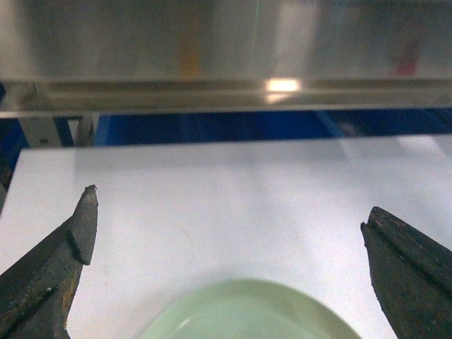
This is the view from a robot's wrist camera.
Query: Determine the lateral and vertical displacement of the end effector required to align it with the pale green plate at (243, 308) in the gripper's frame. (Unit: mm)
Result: Move the gripper 25 millimetres right and 156 millimetres down.
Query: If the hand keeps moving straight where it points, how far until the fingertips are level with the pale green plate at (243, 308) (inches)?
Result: About 3.0 inches along the axis.
